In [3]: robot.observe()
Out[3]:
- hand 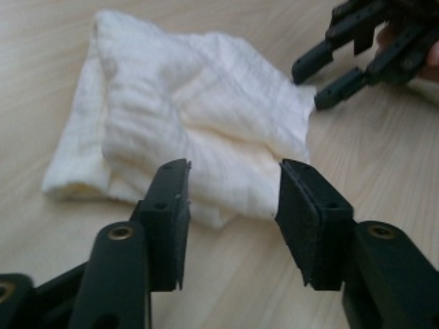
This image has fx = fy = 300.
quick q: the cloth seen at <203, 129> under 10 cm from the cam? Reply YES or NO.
NO
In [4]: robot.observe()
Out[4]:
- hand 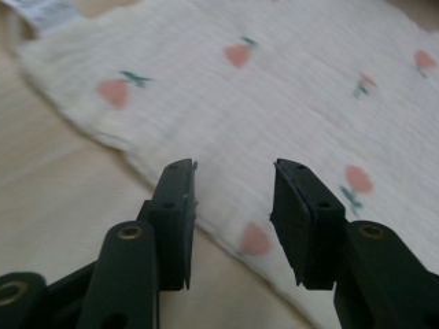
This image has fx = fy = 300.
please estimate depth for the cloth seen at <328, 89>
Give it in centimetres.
19.8
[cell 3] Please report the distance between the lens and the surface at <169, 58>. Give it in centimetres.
17.1
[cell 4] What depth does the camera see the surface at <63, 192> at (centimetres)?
11.8
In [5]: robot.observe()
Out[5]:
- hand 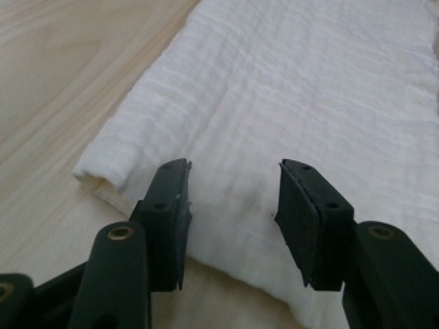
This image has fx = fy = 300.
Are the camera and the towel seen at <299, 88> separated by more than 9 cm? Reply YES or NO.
YES
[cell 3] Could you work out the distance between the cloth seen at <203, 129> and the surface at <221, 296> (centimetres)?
9.3
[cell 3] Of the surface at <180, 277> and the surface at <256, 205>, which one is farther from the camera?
surface at <256, 205>
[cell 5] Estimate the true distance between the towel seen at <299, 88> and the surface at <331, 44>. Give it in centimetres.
4.8
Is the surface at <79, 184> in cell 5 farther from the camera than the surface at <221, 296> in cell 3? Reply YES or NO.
NO
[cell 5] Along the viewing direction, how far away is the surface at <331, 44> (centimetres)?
18.1
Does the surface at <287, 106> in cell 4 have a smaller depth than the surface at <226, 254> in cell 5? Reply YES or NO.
NO
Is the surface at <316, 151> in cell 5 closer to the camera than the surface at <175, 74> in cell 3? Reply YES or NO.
YES
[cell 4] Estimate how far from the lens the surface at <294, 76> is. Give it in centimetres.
19.4
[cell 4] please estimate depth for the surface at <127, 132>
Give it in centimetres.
13.9
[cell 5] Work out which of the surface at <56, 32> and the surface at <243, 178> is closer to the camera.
surface at <243, 178>
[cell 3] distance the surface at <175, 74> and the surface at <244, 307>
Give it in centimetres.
13.1
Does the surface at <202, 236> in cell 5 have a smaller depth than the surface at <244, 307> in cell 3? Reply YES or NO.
YES
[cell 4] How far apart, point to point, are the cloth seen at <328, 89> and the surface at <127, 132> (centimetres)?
13.3
